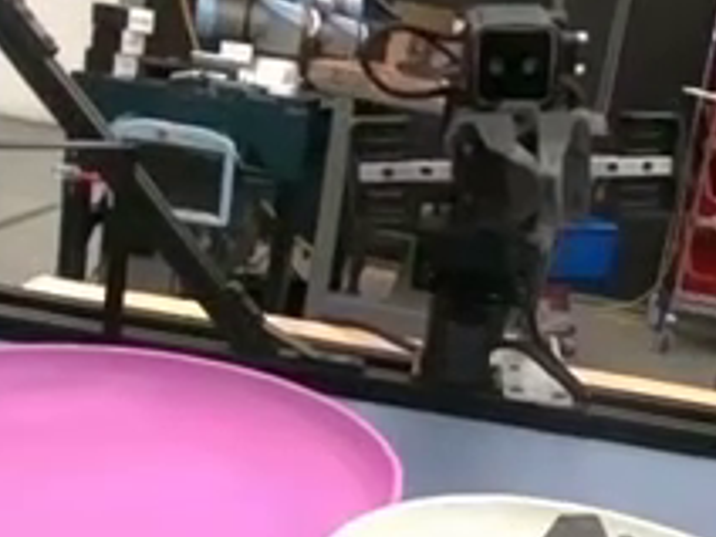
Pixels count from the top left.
please estimate depth for the point at (190, 336)
Give it in inches.
Answer:
About 31.3 in
Say whether the point at (511, 153) is located less than 50 in from the camera that shot this. Reply YES or NO.
Answer:
YES
Which is farther out, the point at (521, 535) or the point at (575, 393)?
Answer:
The point at (575, 393)
How far is the point at (687, 427) to the point at (92, 474) (inches)?
Answer:
About 18.2 in
From the camera's point of view, which is nearer: the point at (687, 427) or the point at (231, 11)?
Answer:
The point at (687, 427)
From this vantage point, how far off is the point at (92, 474) (inches)?
Answer:
About 15.8 in
